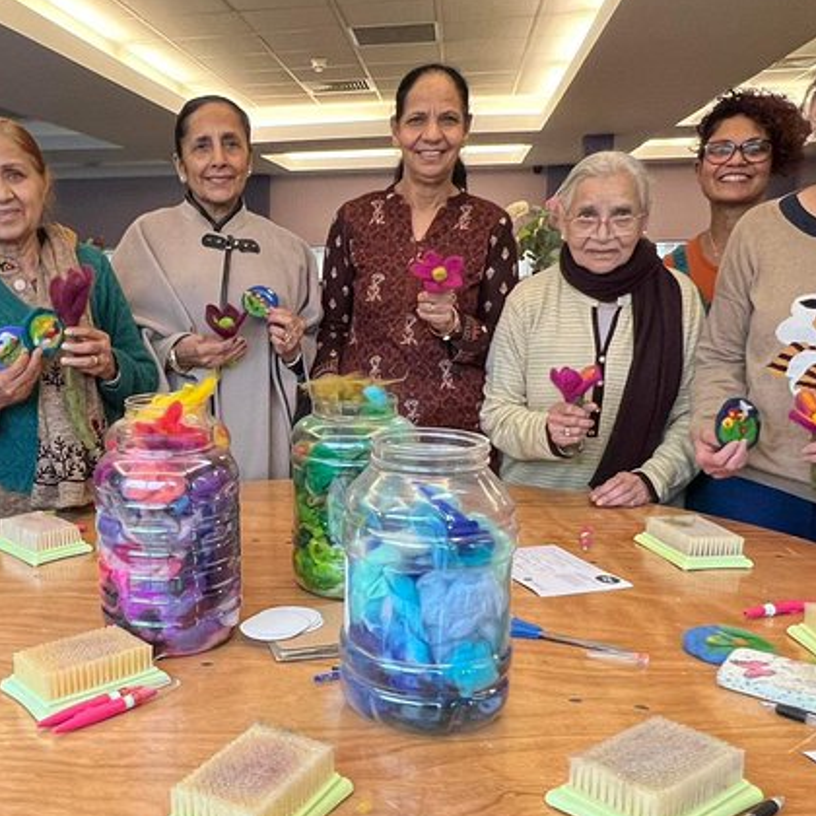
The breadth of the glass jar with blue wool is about 13.8 centimetres.
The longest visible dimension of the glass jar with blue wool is 24.7 centimetres.
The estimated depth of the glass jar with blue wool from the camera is 89.1 centimetres.
